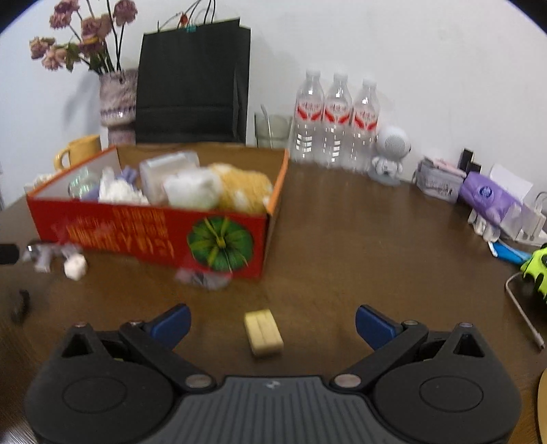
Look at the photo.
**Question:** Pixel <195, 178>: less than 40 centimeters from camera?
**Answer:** yep

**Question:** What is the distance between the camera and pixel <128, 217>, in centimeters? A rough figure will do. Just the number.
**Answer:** 20

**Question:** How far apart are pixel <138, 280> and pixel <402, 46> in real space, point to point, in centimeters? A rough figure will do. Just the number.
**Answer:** 68

